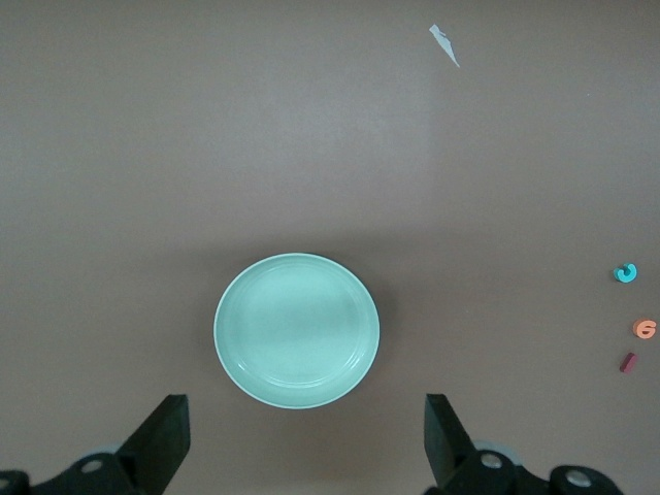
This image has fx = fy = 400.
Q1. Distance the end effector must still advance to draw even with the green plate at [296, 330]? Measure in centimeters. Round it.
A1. 33cm

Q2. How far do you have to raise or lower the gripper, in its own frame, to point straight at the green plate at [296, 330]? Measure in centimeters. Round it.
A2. Down: 6cm

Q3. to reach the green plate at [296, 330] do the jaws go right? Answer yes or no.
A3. No

